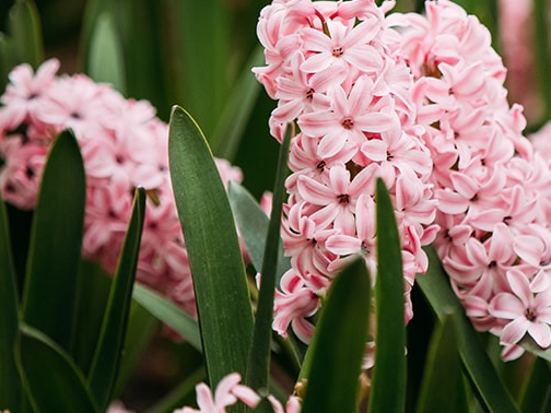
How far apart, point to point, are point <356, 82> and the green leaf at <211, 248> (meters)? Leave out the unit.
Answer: 0.090
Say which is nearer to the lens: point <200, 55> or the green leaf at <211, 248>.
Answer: green leaf at <211, 248>
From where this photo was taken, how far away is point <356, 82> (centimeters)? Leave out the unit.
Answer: 58.0
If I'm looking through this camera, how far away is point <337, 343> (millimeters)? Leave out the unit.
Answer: 561
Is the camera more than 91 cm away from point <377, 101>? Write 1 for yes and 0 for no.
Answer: 0
